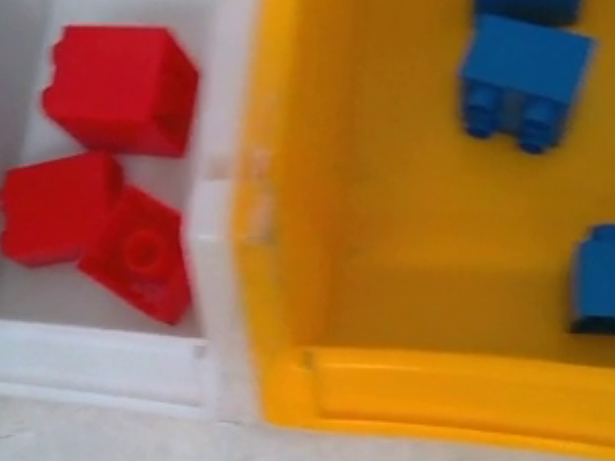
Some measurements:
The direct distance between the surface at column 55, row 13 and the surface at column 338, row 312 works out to 6 in.
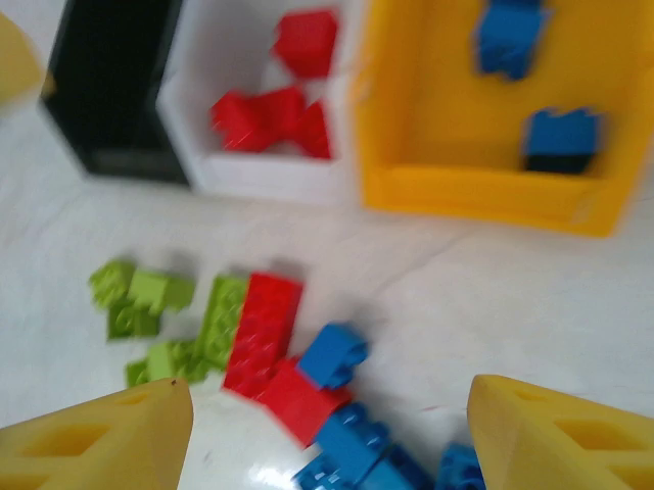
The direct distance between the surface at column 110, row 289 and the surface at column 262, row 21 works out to 9 in.
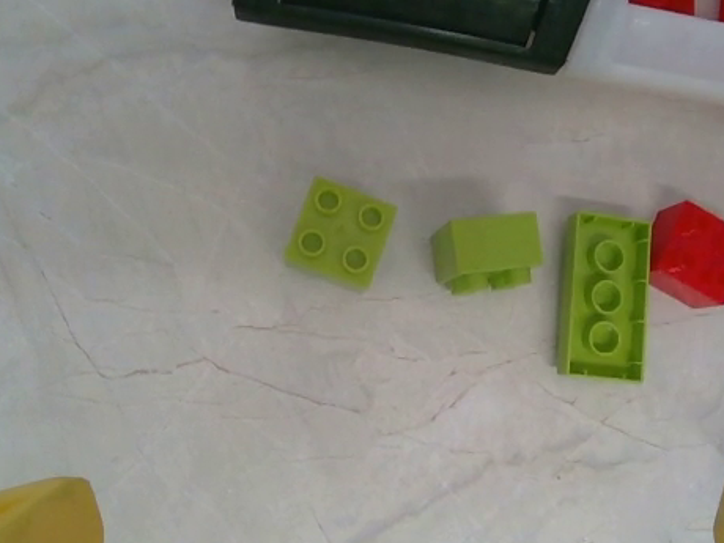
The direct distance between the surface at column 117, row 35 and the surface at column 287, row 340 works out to 5 in.
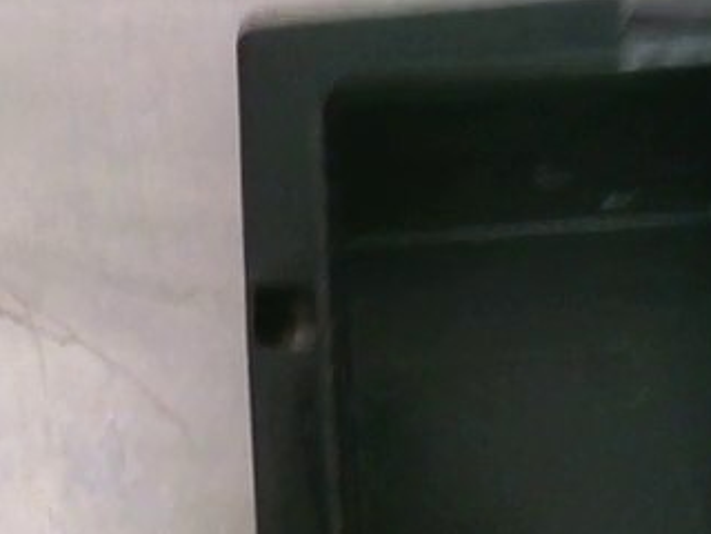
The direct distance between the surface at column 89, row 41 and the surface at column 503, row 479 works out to 5 in.
